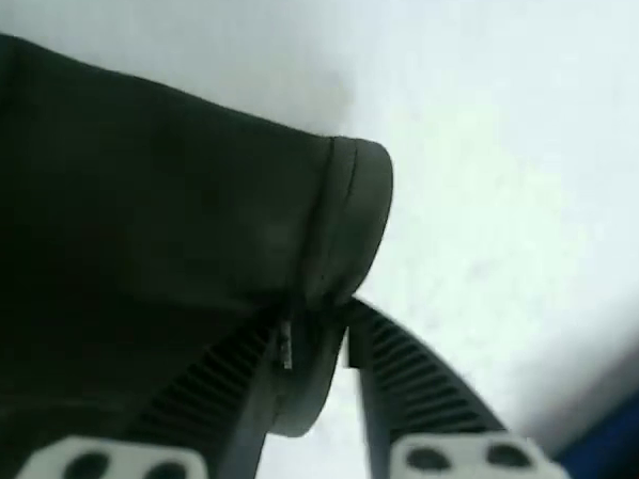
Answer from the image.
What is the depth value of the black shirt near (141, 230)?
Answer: around 141 mm
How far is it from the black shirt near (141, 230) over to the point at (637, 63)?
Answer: around 148 mm
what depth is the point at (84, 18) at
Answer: around 134 mm
